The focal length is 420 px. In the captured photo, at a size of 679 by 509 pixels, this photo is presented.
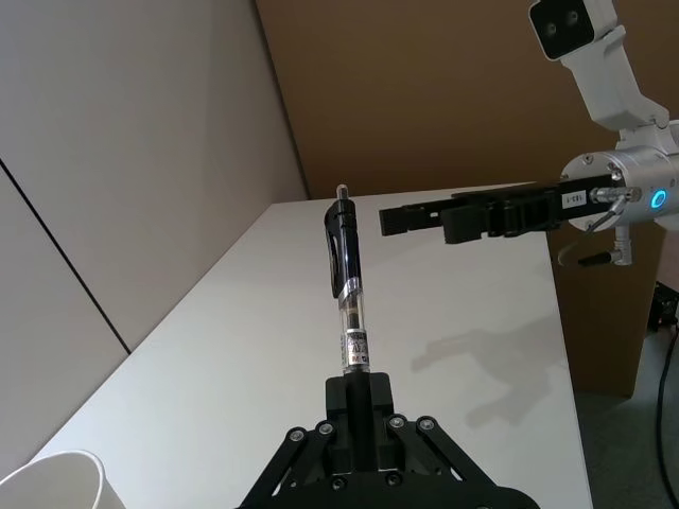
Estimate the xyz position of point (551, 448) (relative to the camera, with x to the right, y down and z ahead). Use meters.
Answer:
(0.169, 0.162, 0.334)

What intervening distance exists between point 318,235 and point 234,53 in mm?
372

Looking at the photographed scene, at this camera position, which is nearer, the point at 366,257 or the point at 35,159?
the point at 35,159

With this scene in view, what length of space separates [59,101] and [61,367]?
11.69 inches

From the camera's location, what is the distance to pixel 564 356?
41.3 centimetres

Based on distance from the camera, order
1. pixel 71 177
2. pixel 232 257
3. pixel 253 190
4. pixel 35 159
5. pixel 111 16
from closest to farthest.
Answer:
pixel 35 159 → pixel 71 177 → pixel 111 16 → pixel 232 257 → pixel 253 190

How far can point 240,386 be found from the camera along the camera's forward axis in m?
0.450

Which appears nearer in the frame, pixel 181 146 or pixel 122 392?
pixel 122 392

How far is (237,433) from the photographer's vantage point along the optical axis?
39.8cm

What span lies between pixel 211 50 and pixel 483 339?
62.5 centimetres

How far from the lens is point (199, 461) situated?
378 millimetres

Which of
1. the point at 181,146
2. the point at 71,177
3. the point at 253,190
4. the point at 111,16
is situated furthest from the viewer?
the point at 253,190

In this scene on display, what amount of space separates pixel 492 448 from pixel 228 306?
383mm

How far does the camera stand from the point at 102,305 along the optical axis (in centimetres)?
50.8

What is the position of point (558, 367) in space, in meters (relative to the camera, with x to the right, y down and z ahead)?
(0.211, 0.116, 0.403)

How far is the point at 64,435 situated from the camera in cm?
44.2

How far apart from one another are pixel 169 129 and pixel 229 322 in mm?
299

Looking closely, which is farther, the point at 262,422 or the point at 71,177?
the point at 71,177

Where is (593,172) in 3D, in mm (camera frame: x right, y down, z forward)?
(182, -55, 299)

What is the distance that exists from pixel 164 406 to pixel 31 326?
0.161 metres

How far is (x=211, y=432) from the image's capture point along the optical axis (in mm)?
404

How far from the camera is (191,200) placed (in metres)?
0.655

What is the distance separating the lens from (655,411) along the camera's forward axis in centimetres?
99.8
